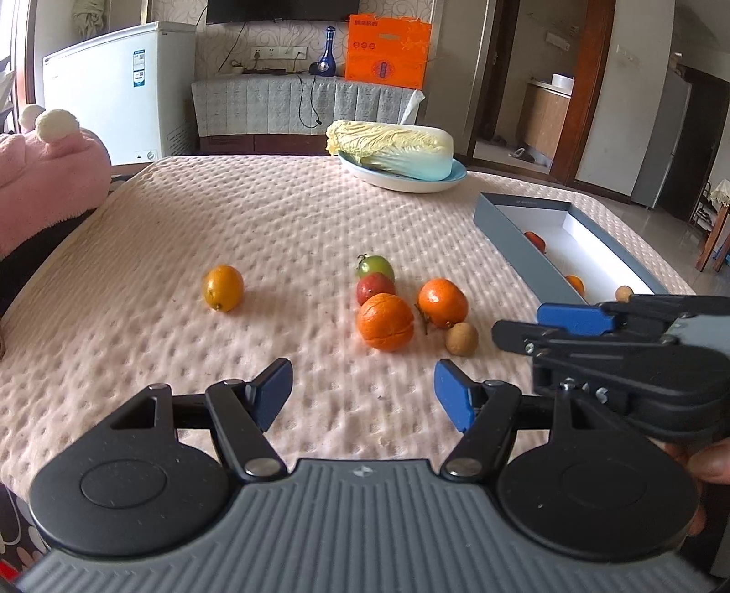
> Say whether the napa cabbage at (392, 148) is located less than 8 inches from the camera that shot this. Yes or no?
No
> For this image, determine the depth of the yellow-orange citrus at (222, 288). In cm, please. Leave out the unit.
23.5
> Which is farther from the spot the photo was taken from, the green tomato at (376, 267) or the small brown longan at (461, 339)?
green tomato
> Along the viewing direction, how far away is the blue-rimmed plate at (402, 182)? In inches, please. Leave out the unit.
17.2
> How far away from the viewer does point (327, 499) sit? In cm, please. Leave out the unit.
5.1
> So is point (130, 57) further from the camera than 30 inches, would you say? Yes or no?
Yes
